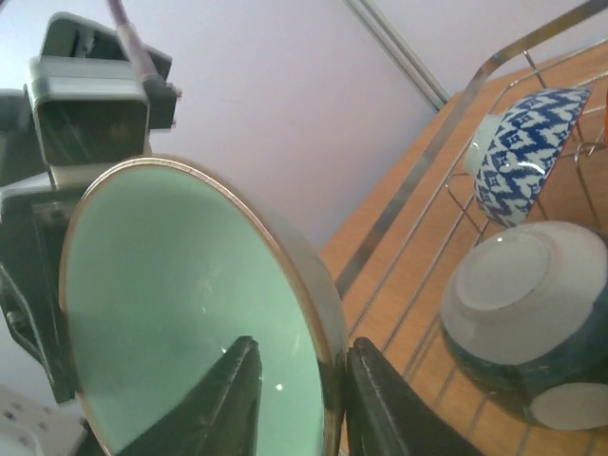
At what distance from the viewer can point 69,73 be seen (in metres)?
0.151

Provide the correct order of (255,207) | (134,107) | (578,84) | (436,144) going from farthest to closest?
(578,84) → (436,144) → (134,107) → (255,207)

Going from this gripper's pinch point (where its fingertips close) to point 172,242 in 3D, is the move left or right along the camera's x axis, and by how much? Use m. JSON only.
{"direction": "left", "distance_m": 0.049}

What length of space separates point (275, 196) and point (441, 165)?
305mm

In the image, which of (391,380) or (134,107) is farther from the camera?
(134,107)

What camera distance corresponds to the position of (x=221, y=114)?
67.1cm

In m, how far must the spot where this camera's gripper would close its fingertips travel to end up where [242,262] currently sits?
0.050

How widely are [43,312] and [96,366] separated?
30 millimetres

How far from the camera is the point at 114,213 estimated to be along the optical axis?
13.0cm

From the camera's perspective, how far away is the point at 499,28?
0.549 metres

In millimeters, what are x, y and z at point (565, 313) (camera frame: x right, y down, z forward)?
(121, 40, 169)

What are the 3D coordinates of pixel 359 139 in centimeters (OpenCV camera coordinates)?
(11.6, -17.1, 74.3)

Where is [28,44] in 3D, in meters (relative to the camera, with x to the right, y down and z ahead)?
(-0.397, -0.263, 0.537)

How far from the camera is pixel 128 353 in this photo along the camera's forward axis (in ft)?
0.485

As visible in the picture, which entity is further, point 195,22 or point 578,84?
point 195,22

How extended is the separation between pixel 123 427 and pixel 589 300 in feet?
0.670

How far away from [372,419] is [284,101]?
689 millimetres

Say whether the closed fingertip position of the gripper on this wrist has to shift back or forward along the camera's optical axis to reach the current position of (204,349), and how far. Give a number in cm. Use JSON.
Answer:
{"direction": "forward", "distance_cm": 5.5}

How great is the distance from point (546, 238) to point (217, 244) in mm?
171

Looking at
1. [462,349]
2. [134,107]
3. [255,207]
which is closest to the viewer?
[255,207]

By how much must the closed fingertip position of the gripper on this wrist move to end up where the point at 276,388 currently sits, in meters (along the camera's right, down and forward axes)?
(-0.009, 0.024, 0.037)

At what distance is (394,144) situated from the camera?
763 millimetres

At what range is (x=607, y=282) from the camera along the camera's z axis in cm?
16.9

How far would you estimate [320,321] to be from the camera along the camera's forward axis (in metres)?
0.084

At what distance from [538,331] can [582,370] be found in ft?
0.074

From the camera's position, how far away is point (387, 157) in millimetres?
761

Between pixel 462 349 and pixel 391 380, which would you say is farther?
pixel 462 349
